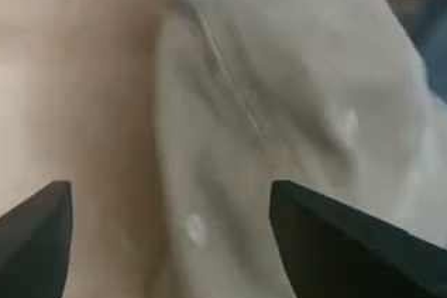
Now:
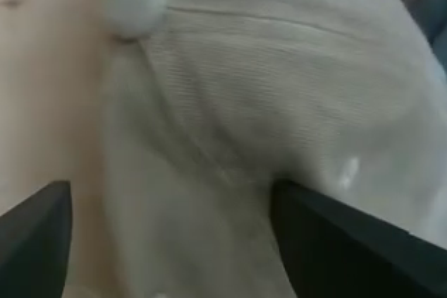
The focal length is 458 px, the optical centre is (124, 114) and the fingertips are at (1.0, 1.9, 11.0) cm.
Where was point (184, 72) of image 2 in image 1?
[226, 34]
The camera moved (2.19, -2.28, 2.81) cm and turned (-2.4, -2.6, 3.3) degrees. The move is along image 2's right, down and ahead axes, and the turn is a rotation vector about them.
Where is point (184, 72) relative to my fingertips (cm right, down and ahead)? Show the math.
In image 1: (226, 34)
Lens distortion: small
Corrected for the turn = (226, 34) rotated by (2.4, 2.6, -3.3) degrees = (244, 7)
Disparity in y = 7 − 72 = -65 px
Pixels from centre = 7 − 114 = -107 px
Depth = (focal length × move down − pixels from centre × move ahead) ÷ disparity = (458 × (-2.28) − (-107) × 2.81) ÷ (-65) = (-1044.24 − (-300.67)) ÷ (-65) = -743.57 ÷ (-65) = 11.4 cm
Right of the camera = (x − centre x) × depth ÷ focal length = (184 − 124) × 11.4 ÷ 458 = 1.5 cm
Down from the camera = (y − centre y) × depth ÷ focal length = (72 − 114) × 11.4 ÷ 458 = -1.0 cm
Offset = (right, down, depth) − fingertips = (1.5, -1.0, 11.4) − (1.0, 1.9, 11.0) = (0.5, -2.9, 0.4) cm
Is that point where the fingertips would close? no
